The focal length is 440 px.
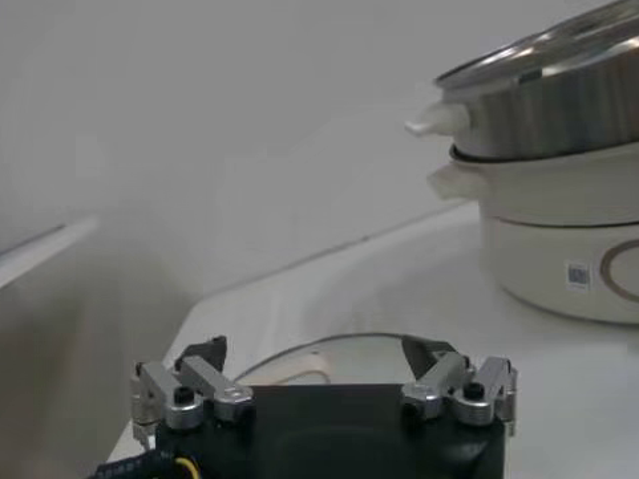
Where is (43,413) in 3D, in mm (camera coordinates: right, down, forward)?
(-562, 354, 843)

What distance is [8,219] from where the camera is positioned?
0.727 meters

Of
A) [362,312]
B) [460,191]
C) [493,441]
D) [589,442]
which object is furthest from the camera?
[362,312]

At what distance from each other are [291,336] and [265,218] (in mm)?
270

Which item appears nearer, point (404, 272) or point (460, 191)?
point (460, 191)

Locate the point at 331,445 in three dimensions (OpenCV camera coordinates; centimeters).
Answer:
(0.4, 6.4, 13.7)

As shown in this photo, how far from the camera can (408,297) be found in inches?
20.27

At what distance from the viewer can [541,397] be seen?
0.314 m

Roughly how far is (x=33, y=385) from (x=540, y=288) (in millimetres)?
909

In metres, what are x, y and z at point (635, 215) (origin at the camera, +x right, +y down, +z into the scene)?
(0.208, -0.016, 0.303)

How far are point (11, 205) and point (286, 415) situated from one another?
78.1 centimetres

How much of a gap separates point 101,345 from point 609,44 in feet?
2.805

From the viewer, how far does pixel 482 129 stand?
357 mm

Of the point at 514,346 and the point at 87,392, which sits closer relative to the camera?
the point at 514,346

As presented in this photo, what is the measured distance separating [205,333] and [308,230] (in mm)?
246

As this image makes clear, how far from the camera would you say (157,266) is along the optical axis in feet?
2.501

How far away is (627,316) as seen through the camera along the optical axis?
0.331m

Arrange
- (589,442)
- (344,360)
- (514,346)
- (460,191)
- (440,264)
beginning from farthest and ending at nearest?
(440,264) > (344,360) > (460,191) > (514,346) > (589,442)

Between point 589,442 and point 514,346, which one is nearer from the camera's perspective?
point 589,442

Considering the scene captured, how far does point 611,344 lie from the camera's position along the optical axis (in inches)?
13.28

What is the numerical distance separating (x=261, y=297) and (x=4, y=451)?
699mm

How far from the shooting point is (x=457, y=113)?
14.47 inches

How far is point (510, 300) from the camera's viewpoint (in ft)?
1.427
